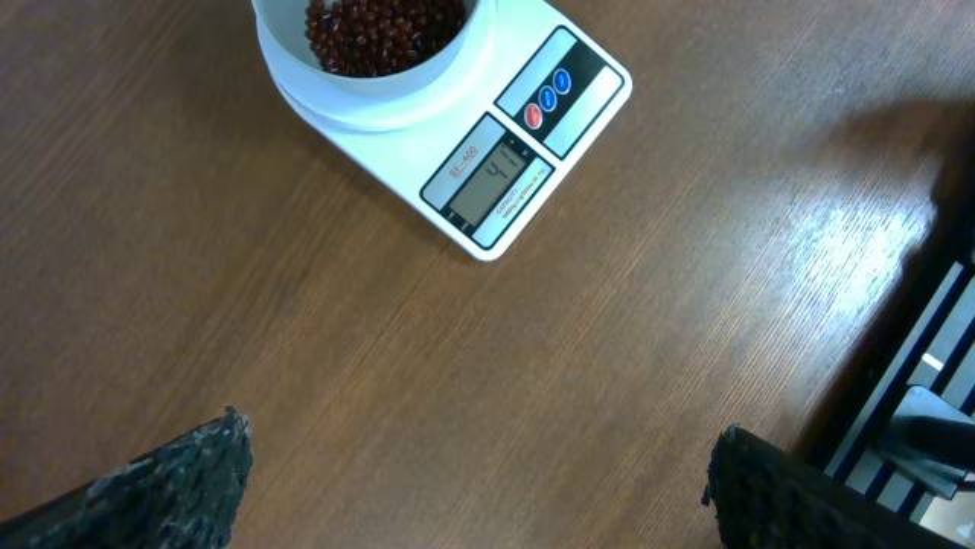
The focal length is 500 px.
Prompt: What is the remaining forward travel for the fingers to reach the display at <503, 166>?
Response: 9.1 in

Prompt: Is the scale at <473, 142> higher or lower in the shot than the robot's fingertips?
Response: Higher

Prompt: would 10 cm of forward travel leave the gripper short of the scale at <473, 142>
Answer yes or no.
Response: Yes

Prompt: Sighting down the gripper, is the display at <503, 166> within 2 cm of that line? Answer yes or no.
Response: Yes

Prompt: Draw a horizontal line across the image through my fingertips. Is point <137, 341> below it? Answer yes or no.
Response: No

